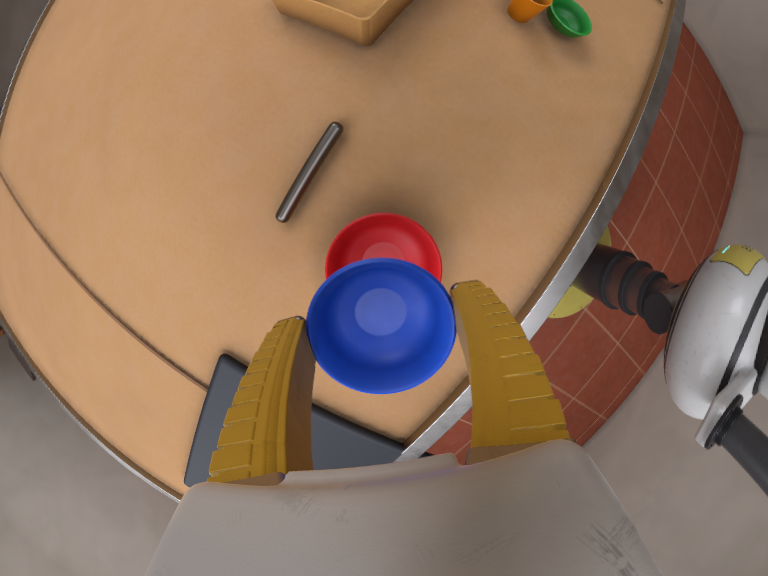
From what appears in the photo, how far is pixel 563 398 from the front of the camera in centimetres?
137.5

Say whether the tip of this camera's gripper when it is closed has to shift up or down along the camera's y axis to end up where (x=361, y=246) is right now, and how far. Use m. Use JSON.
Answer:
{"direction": "up", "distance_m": 0.063}

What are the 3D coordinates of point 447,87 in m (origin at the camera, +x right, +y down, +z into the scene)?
(0.068, -0.213, 0.253)

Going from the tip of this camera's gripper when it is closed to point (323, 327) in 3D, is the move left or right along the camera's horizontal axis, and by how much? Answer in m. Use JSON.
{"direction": "left", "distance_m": 0.035}

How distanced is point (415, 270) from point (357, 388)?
0.081 m

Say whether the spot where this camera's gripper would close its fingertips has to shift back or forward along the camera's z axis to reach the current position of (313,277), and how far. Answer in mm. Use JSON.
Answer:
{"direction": "forward", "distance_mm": 147}

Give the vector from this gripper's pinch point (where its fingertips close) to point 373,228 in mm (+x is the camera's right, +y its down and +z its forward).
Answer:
(-9, -80, 117)

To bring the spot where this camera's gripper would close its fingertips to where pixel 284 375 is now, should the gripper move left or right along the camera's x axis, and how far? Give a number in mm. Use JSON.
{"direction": "left", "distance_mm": 38}

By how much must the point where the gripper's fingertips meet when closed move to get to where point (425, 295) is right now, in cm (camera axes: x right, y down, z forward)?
(2.8, -1.6, 1.2)

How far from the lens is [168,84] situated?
0.231m

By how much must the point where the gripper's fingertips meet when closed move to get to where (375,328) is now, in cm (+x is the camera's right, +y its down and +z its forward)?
(-0.4, 0.6, 2.6)

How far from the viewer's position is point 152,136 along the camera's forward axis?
0.252 m

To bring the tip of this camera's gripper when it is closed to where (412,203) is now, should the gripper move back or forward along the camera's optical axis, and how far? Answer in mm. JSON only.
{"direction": "forward", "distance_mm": 125}

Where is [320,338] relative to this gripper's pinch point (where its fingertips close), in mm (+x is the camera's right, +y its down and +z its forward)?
(-36, 9, 1)

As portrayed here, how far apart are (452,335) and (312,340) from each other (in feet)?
0.262

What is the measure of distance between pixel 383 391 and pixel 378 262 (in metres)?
0.081

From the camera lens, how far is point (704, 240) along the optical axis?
3.566ft

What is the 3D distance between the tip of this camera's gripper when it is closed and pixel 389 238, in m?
0.145

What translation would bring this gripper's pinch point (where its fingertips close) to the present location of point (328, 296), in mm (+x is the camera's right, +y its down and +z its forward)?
(-31, -16, 0)

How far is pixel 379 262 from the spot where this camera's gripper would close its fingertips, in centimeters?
3.9
